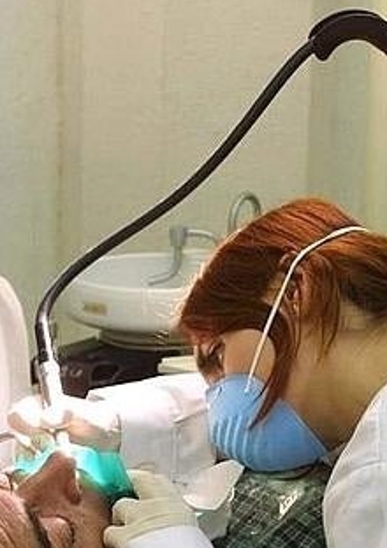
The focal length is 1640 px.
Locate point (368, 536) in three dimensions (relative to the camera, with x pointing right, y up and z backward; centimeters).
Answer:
(14, -21, -133)

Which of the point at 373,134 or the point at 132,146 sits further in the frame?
the point at 132,146

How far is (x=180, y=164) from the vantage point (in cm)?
308

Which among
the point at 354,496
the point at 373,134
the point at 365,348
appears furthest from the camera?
the point at 373,134

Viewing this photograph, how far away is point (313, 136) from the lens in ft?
10.3

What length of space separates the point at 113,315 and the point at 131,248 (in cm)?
63

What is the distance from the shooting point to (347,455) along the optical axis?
139 centimetres

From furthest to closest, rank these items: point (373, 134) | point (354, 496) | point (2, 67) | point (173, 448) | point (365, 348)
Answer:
point (2, 67), point (373, 134), point (173, 448), point (365, 348), point (354, 496)

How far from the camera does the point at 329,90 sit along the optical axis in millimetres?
3179

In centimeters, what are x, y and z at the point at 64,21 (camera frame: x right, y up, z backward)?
(-23, 45, -299)

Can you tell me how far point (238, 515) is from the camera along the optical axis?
169cm

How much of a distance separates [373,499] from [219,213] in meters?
1.82

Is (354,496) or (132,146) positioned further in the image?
(132,146)

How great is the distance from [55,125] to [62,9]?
21 cm

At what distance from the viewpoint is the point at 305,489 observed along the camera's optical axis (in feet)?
5.47

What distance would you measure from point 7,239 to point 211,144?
0.43m

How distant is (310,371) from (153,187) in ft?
4.92

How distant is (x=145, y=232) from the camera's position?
3.08 metres

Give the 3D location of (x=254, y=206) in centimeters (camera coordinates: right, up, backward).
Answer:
(11, 12, -286)

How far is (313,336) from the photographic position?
1612 millimetres

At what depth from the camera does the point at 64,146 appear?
3035 mm

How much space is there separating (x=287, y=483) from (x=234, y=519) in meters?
0.07

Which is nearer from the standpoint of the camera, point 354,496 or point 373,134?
point 354,496
